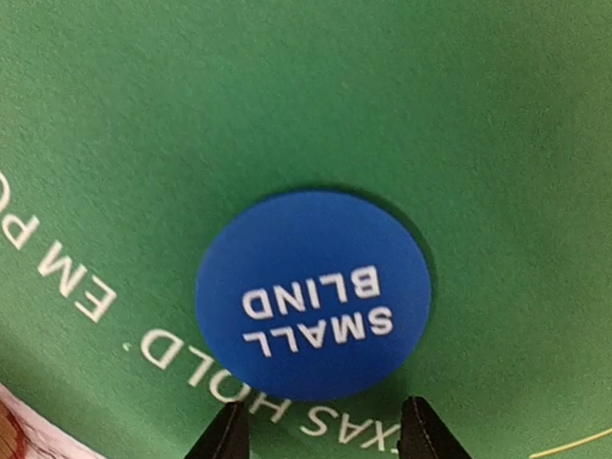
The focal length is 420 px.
The distance separating point 168,37 and the green felt mat at pixel 307,67 is roughly 0.027 metres.
The camera depth at the green felt mat at pixel 307,67 is 0.073 metres.
The distance from the camera to point 238,222 is 0.079 metres.
Behind point 385,26, at a greater camera distance, sits point 463,333, by 0.021 metres.
The picture puts point 130,293 at a depth of 0.085 metres.
From point 130,293 to point 52,438 it is 0.067 metres.
Of point 52,438 and point 389,149, the one in front from the camera's view is point 389,149.
A straight line from point 463,333 to point 385,26 would be 0.070 metres long.
